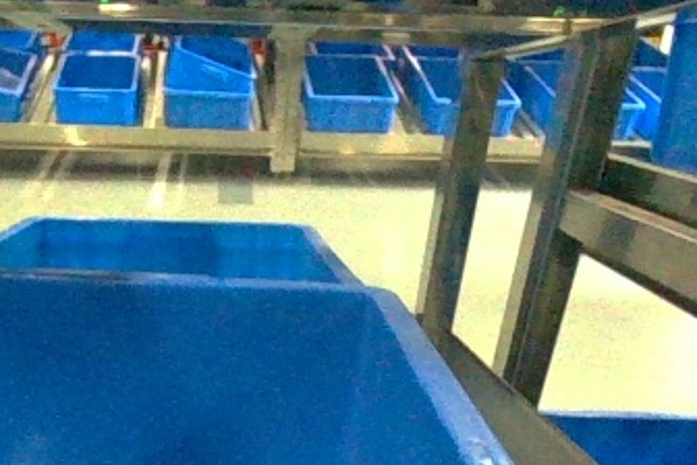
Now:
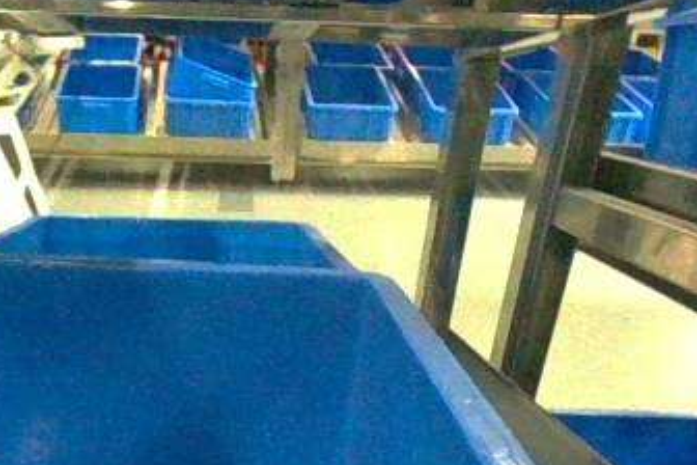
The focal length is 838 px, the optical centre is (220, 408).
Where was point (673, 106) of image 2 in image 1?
[681, 105]
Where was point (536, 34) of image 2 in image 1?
[542, 37]
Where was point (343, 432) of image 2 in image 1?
[344, 450]
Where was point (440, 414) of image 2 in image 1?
[446, 453]
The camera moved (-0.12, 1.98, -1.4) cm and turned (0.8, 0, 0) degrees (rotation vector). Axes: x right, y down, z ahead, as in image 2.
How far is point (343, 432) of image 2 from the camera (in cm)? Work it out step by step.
In image 1: (344, 450)
Lens distortion: small
With the camera's turn undone = (344, 450) rotated by (-0.8, 0, 0) degrees = (344, 462)
Disparity in y = 462 - 432 = 30 px
Pixels from centre = 462 - 408 = 54 px
Depth = (focal length * move down - pixels from centre * move ahead) / disparity = (838 * 1.98 - 54 * (-1.4)) / 30 = (1659.24 - (-75.6)) / 30 = 1734.84 / 30 = 57.8 cm
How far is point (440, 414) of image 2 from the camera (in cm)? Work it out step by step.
In image 1: (446, 453)
Lens distortion: small
With the camera's turn undone = (446, 453) rotated by (-0.8, 0, 0) degrees = (446, 465)
Disparity in y = 465 - 414 = 51 px
Pixels from centre = 465 - 408 = 57 px
Depth = (focal length * move down - pixels from centre * move ahead) / disparity = (838 * 1.98 - 57 * (-1.4)) / 51 = (1659.24 - (-79.8)) / 51 = 1739.04 / 51 = 34.1 cm
